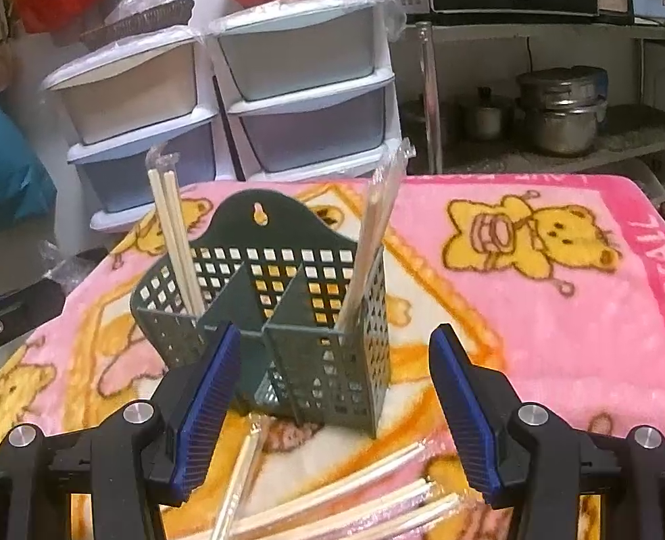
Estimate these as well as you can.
Operator: Where in the image do you see the pink bear blanket, and how far from the camera (in cm)?
Robot: [596, 300], 34.4 centimeters
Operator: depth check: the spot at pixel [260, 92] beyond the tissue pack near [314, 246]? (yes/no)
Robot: I can't spot any tissue pack.
Operator: So how far away from us is the spot at pixel [355, 48] in this picture?
Robot: about 71.4 centimeters
Operator: What's the camera's distance to the spot at pixel [536, 182]?
Robot: about 55.1 centimeters
